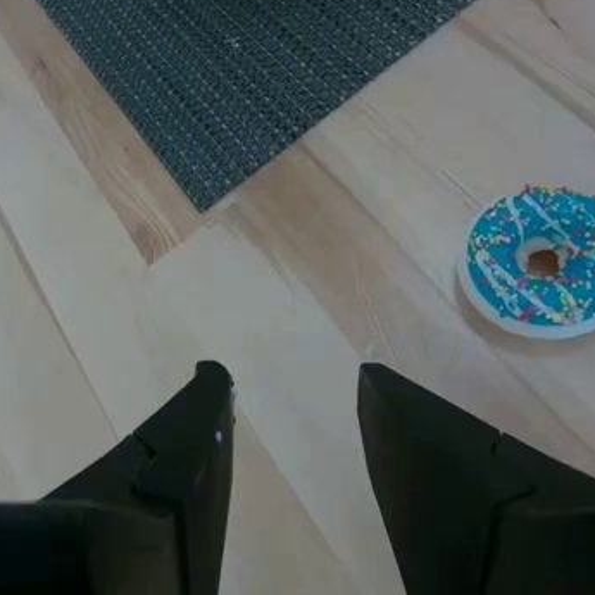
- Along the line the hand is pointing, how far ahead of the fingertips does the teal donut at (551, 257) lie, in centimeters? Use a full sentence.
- Only counting the approach direction, the teal donut at (551, 257) is forward of the fingertip plane by 7.0 centimeters.
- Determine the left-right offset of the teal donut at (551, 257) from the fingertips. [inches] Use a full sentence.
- The sideways correction needed to align the end effector with the teal donut at (551, 257) is 3.3 inches right.
